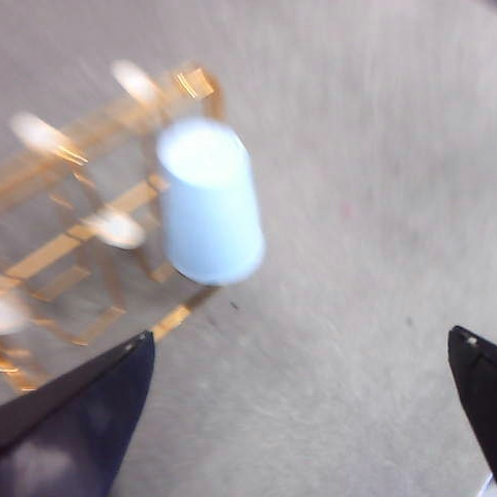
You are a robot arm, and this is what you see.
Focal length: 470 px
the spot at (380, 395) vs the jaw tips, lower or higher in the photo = lower
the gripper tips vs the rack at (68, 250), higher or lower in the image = lower
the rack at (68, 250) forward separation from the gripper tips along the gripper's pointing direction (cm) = 29
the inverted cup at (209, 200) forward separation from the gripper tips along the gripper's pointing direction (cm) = 20
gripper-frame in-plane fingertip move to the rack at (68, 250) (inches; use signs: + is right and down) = (-9, 3)
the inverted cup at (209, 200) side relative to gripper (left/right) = left
